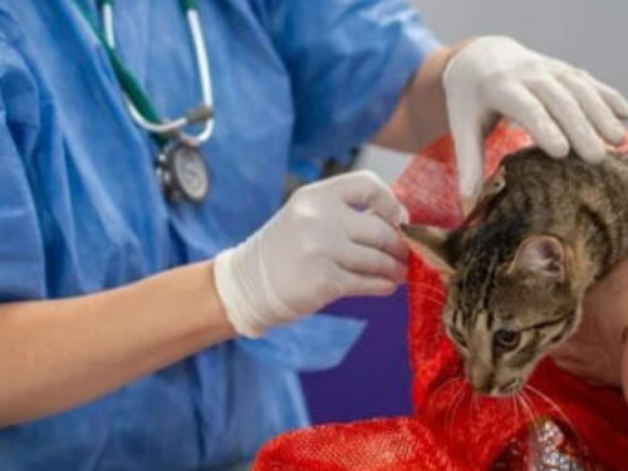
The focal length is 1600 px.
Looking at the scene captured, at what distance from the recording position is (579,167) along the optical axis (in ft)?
4.40

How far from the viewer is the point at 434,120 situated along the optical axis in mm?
1853

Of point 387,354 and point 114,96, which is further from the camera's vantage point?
point 387,354

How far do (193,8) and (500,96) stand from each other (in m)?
0.46

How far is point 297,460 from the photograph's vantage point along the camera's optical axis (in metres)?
1.20

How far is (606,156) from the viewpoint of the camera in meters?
1.36

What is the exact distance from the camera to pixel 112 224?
1582 mm

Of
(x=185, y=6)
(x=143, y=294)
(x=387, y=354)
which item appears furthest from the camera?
(x=387, y=354)

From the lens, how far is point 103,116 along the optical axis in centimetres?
162

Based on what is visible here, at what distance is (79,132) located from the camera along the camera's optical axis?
159 cm

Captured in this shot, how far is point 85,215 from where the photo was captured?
1.57m

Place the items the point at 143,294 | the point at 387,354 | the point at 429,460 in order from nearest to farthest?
the point at 429,460 < the point at 143,294 < the point at 387,354

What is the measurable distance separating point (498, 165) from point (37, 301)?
429 millimetres

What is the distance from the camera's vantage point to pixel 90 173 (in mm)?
1569

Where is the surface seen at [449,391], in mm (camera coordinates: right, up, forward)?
(107, -123, 1262)

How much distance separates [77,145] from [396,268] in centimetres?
36

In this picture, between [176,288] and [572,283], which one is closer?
[572,283]

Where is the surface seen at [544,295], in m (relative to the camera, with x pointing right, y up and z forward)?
(0.18, -0.05, 1.22)

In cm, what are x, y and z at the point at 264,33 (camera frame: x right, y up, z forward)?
(-6, 23, 185)

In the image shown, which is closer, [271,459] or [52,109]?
[271,459]

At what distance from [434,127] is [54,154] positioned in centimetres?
52

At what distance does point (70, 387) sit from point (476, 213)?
402 millimetres

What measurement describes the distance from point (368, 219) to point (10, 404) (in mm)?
366
